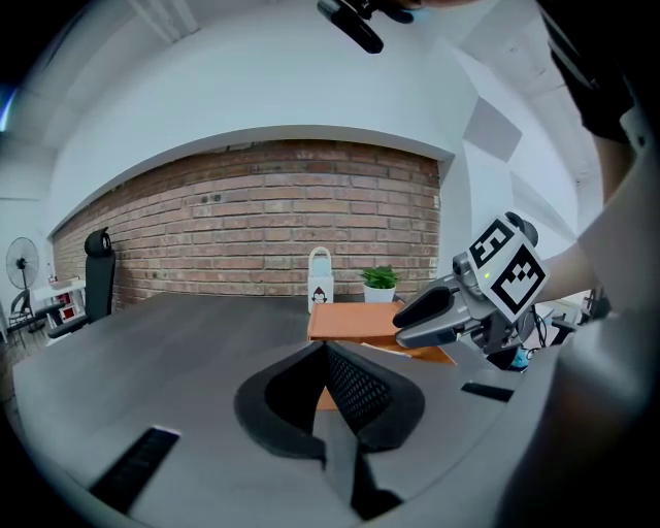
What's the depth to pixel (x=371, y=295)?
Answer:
Around 49.0 centimetres.
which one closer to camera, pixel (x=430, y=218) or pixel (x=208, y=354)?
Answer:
Pixel (x=208, y=354).
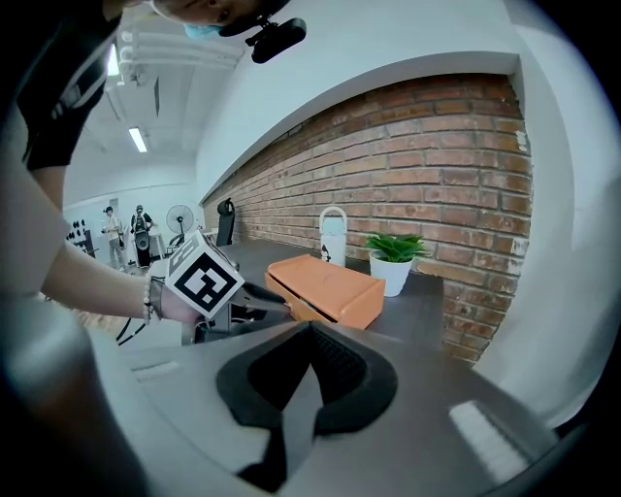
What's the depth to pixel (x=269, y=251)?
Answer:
Around 81.3 centimetres.
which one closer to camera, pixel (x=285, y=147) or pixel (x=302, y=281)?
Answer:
Pixel (x=302, y=281).
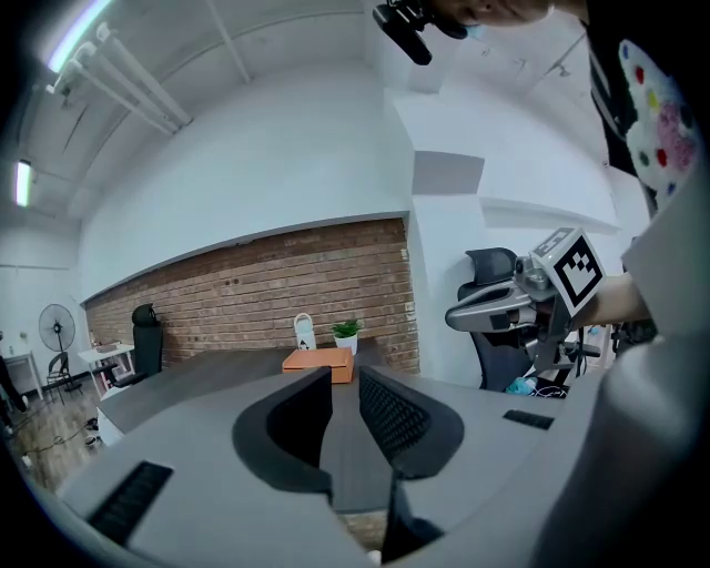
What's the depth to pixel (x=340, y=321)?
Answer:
Around 96.4 centimetres.
